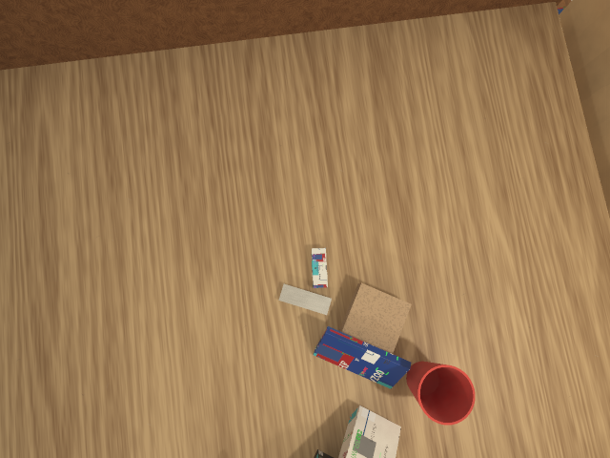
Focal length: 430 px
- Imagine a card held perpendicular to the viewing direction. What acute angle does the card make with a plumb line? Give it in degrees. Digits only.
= 81
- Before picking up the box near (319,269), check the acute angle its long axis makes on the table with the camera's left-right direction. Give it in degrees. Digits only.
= 88
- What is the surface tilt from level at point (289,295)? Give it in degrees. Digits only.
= 0
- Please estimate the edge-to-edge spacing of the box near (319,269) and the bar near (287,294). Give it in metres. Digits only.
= 0.007
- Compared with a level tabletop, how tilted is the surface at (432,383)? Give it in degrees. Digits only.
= 1
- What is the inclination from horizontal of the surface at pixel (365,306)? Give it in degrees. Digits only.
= 0
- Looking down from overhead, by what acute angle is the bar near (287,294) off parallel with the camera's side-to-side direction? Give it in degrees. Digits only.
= 17
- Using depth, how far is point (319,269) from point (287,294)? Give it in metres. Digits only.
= 0.067
